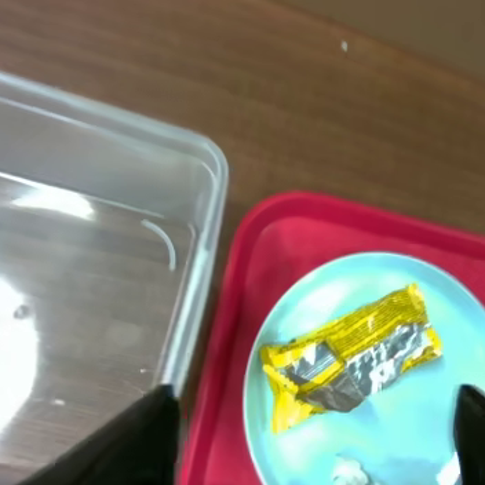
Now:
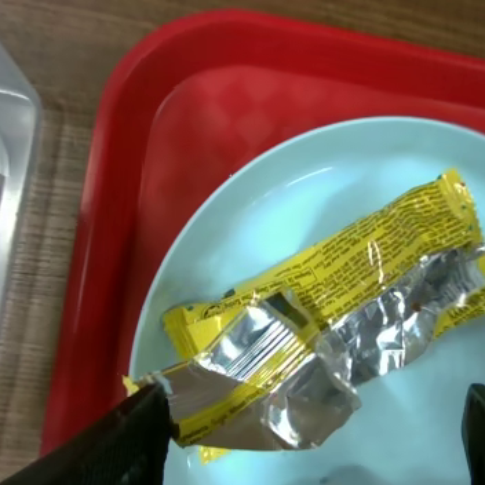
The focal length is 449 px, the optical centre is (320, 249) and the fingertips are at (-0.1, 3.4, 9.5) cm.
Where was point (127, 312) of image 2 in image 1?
[237, 344]
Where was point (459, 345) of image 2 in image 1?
[414, 378]
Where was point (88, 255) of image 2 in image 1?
[224, 313]
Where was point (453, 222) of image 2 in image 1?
[413, 310]
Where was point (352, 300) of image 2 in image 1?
[360, 348]
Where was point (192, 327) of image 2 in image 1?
[272, 357]
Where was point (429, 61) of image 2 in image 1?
[403, 223]
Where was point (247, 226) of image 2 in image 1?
[302, 305]
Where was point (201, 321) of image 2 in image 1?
[278, 354]
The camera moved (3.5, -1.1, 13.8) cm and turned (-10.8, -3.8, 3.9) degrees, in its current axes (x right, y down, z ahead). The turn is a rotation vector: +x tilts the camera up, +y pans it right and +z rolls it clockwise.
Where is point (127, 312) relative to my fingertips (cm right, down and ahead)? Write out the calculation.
Same point in image 1: (237, 344)
Lens distortion: small
With the camera's turn undone = (237, 344) rotated by (10.8, 3.8, -3.9) degrees = (273, 262)
Disparity in x = 273 - 127 = 146 px
Pixels from centre = 273 - 320 = -47 px
Depth = (focal length * move right - pixels from centre * move ahead) / disparity = (449 * 3.5 - (-47) * 13.8) / 146 = (1571.5 - (-648.6)) / 146 = 2220.1 / 146 = 15.2 cm
Right of the camera = (x - centre x) * depth / focal length = (127 - 320) * 15.2 / 449 = -6.5 cm
Down from the camera = (y - centre y) * depth / focal length = (312 - 249) * 15.2 / 449 = 2.1 cm
Offset = (right, down, depth) - fingertips = (-6.5, 2.1, 15.2) - (-0.1, 3.4, 9.5) = (-6.4, -1.3, 5.7) cm
Between the fingers? no
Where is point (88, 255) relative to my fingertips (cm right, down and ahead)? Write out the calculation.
Same point in image 1: (224, 313)
Lens distortion: small
With the camera's turn undone = (224, 313) rotated by (10.8, 3.8, -3.9) degrees = (257, 233)
Disparity in x = 257 - 88 = 169 px
Pixels from centre = 257 - 320 = -63 px
Depth = (focal length * move right - pixels from centre * move ahead) / disparity = (449 * 3.5 - (-63) * 13.8) / 169 = (1571.5 - (-869.4)) / 169 = 2440.9 / 169 = 14.4 cm
Right of the camera = (x - centre x) * depth / focal length = (88 - 320) * 14.4 / 449 = -7.4 cm
Down from the camera = (y - centre y) * depth / focal length = (255 - 249) * 14.4 / 449 = 0.2 cm
Offset = (right, down, depth) - fingertips = (-7.4, 0.2, 14.4) - (-0.1, 3.4, 9.5) = (-7.3, -3.2, 4.9) cm
Between the fingers? no
